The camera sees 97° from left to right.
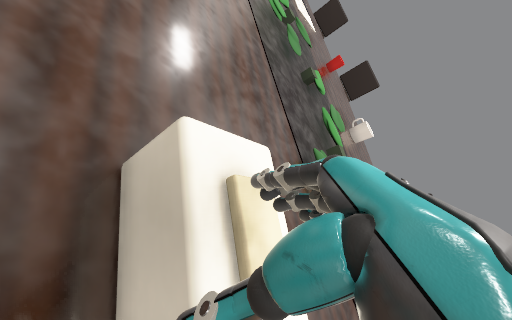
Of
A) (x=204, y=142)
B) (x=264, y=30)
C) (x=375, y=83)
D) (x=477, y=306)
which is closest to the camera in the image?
(x=477, y=306)

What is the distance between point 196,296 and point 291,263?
0.322ft

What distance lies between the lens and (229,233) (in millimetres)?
161

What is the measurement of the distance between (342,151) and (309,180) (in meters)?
0.71

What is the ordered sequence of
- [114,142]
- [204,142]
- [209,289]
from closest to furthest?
[209,289], [204,142], [114,142]

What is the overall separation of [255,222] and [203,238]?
0.136 ft

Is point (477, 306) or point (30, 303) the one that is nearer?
point (477, 306)

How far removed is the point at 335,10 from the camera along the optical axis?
12.891ft

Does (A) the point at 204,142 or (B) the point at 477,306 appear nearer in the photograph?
(B) the point at 477,306

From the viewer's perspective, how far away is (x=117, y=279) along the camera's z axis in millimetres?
188

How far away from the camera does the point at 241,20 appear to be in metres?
0.63

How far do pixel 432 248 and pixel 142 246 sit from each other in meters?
0.18

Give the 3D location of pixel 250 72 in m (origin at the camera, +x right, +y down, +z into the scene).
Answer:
(-0.013, -0.211, 0.552)

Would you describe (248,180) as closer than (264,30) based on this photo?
Yes

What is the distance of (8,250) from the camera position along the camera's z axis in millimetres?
153

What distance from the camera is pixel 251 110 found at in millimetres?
485

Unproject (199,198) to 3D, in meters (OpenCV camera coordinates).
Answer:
(-0.038, 0.026, 0.152)

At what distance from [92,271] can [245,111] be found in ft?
1.17

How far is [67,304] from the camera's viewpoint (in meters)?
0.17

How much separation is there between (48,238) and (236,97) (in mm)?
360

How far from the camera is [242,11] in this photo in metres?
0.67

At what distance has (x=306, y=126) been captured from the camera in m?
0.71

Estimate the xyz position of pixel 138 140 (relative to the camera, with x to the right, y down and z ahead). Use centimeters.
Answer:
(-13.2, -2.2, 25.6)
